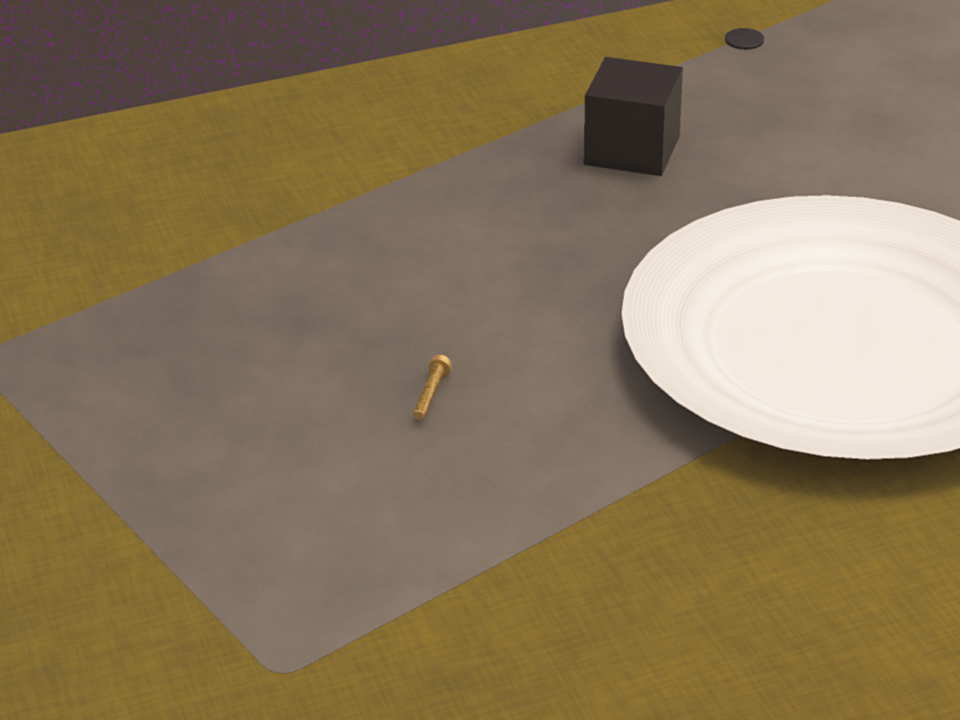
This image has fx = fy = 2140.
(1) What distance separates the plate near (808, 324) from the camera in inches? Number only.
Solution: 36.3
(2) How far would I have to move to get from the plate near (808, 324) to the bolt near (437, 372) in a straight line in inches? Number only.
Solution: 6.4
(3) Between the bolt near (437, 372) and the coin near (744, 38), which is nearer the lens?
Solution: bolt
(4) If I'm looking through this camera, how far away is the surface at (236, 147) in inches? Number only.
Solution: 41.6
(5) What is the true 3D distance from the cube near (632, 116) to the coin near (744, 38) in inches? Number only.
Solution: 5.8
